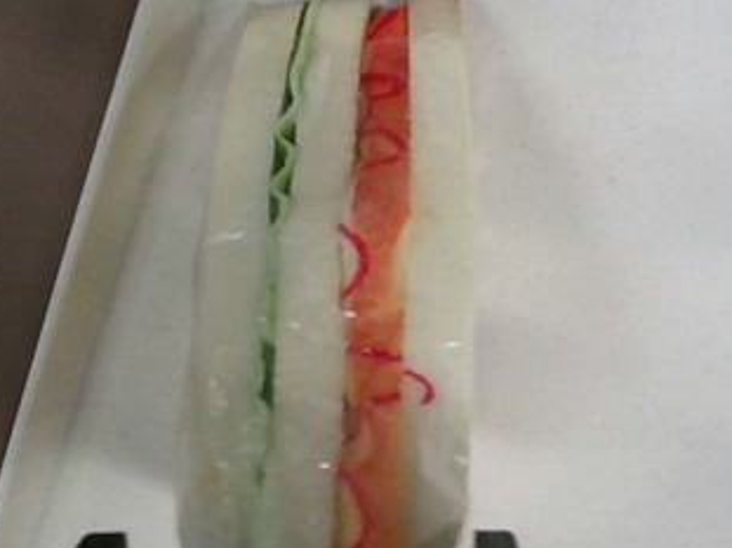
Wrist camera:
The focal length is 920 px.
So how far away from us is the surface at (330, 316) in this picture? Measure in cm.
16.4 cm
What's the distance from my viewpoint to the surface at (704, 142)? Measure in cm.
20.1 cm
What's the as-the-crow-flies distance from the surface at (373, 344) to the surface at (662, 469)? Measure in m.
0.113 m
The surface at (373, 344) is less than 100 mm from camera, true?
no
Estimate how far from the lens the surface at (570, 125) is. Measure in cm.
20.2 cm
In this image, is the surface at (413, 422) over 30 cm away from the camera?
no
